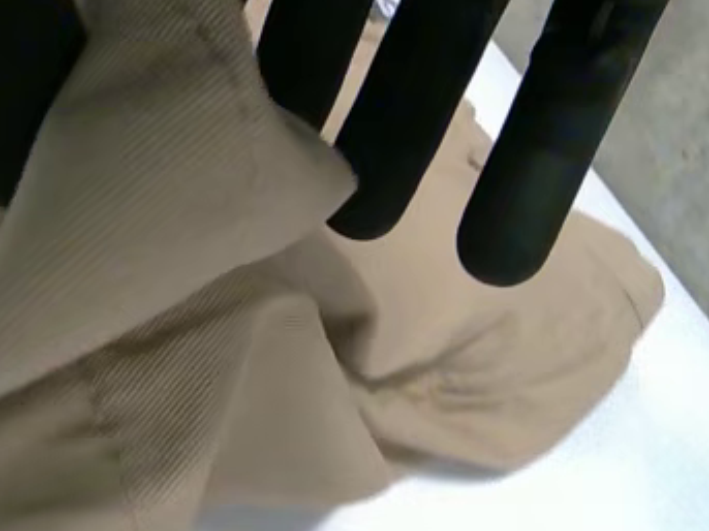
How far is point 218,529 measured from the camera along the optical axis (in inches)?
7.49

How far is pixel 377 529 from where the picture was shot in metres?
0.23

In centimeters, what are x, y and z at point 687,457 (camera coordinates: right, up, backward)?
(16.0, -9.3, -41.8)

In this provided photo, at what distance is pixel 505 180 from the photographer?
0.14 metres

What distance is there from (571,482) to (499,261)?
0.692ft

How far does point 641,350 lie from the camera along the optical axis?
0.47 m

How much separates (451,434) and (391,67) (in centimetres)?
15.9

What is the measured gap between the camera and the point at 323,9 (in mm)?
141

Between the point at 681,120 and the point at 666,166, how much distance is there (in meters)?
0.03

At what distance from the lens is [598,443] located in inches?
14.21

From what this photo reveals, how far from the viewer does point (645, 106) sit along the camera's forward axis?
636mm

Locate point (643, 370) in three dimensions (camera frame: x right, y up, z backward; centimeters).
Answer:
(15.1, -5.6, -45.3)

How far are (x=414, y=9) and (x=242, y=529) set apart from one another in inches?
4.99

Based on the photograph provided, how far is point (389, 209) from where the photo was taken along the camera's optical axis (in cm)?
15.1

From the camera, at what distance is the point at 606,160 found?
656mm

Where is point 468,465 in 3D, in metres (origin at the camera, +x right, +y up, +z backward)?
(0.037, -0.067, -0.279)
